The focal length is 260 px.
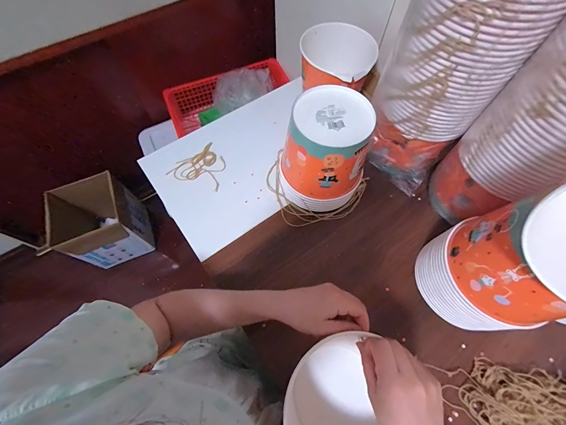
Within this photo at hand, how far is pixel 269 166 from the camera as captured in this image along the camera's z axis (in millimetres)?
578

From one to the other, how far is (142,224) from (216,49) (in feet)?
2.553

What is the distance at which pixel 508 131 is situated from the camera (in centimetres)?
34.6

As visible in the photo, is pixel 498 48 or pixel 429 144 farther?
pixel 429 144

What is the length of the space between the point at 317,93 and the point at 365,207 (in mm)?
239

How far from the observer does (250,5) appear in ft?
3.035

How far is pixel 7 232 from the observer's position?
3.396ft

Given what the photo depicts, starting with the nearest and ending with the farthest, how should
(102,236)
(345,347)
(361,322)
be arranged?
(361,322) < (345,347) < (102,236)

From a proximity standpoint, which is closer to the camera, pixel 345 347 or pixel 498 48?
pixel 498 48

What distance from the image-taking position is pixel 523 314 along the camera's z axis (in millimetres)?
326

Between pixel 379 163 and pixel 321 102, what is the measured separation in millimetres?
203

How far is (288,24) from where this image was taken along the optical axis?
101.8 cm

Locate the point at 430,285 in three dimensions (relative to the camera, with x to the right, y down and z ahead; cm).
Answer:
(24.8, 12.3, 44.5)

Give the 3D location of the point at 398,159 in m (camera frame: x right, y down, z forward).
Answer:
(0.228, -0.105, 0.521)

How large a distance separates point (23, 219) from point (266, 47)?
1.176m

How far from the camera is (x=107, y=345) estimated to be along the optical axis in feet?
0.880

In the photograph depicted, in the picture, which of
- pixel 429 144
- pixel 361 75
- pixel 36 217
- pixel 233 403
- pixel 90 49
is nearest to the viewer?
pixel 233 403

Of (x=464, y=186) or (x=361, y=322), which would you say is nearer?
(x=361, y=322)

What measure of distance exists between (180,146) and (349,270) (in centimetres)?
43.8

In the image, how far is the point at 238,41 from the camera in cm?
101.2

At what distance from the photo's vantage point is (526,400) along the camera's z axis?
37.5 centimetres

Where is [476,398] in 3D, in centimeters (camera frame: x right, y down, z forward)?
(28.8, 27.5, 39.3)

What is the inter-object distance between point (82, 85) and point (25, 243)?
2.496 feet
